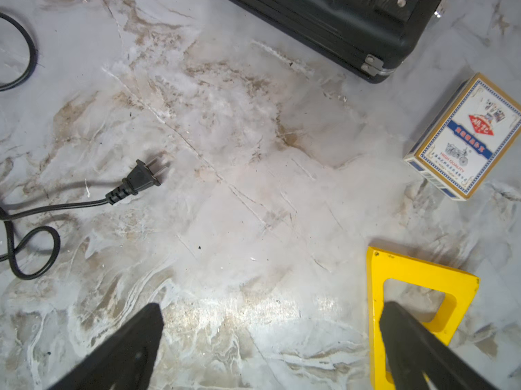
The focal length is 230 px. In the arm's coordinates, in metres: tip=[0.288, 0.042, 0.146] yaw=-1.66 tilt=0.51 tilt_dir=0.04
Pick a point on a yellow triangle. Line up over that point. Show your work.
Yellow triangle: pixel (421, 273)
Spot straight below the gripper: (282, 244)
Gap right in the picture ≈ 0.124 m
Gap up in the picture ≈ -0.017 m
Picture right, in the arm's axes = (cos(yaw), sin(yaw)) = (cos(-1.66), sin(-1.66)) = (-0.089, -0.996)
Picture up, in the arm's axes = (-sin(yaw), cos(yaw)) = (0.996, -0.089)
Move = gap right · picture right + gap up · picture up = 0.124 · (-0.089, -0.996) + (-0.017) · (0.996, -0.089) = (-0.028, -0.122) m
Goal = tip + move = (0.288, 0.042) + (-0.028, -0.122) = (0.260, -0.080) m
Length of the move = √((-0.028)² + (-0.122)²) = 0.125 m
Lined up to begin with (within 0.02 m)? 0.125 ≥ 0.02, so no
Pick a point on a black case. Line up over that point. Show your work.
Black case: pixel (321, 15)
Spot straight below the gripper: (282, 244)
Gap right in the picture ≈ 0.030 m
Gap up in the picture ≈ 0.176 m
Picture right, in the arm's axes = (cos(yaw), sin(yaw)) = (cos(-1.66), sin(-1.66)) = (-0.089, -0.996)
Picture up, in the arm's axes = (-sin(yaw), cos(yaw)) = (0.996, -0.089)
Move = gap right · picture right + gap up · picture up = 0.030 · (-0.089, -0.996) + 0.176 · (0.996, -0.089) = (0.173, -0.046) m
Goal = tip + move = (0.288, 0.042) + (0.173, -0.046) = (0.461, -0.004) m
Length of the move = √(0.173² + (-0.046)²) = 0.179 m
Lined up to begin with (within 0.02 m)? 0.179 ≥ 0.02, so no
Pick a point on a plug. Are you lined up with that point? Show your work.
Plug: pixel (137, 181)
Spot straight below the gripper: (282, 244)
Gap right in the picture ≈ -0.140 m
Gap up in the picture ≈ 0.057 m
Picture right, in the arm's axes = (cos(yaw), sin(yaw)) = (cos(-1.66), sin(-1.66)) = (-0.089, -0.996)
Picture up, in the arm's axes = (-sin(yaw), cos(yaw)) = (0.996, -0.089)
Move = gap right · picture right + gap up · picture up = -0.140 · (-0.089, -0.996) + 0.057 · (0.996, -0.089) = (0.069, 0.134) m
Goal = tip + move = (0.288, 0.042) + (0.069, 0.134) = (0.357, 0.176) m
Length of the move = √(0.069² + 0.134²) = 0.151 m
Lined up (within 0.02 m)? 0.151 ≥ 0.02, so no
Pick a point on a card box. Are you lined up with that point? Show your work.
Card box: pixel (467, 136)
Spot straight below the gripper: (282, 244)
Gap right in the picture ≈ 0.160 m
Gap up in the picture ≈ 0.095 m
Picture right, in the arm's axes = (cos(yaw), sin(yaw)) = (cos(-1.66), sin(-1.66)) = (-0.089, -0.996)
Picture up, in the arm's axes = (-sin(yaw), cos(yaw)) = (0.996, -0.089)
Move = gap right · picture right + gap up · picture up = 0.160 · (-0.089, -0.996) + 0.095 · (0.996, -0.089) = (0.080, -0.168) m
Goal = tip + move = (0.288, 0.042) + (0.080, -0.168) = (0.368, -0.126) m
Length of the move = √(0.080² + (-0.168)²) = 0.186 m
Lined up (within 0.02 m)? 0.186 ≥ 0.02, so no
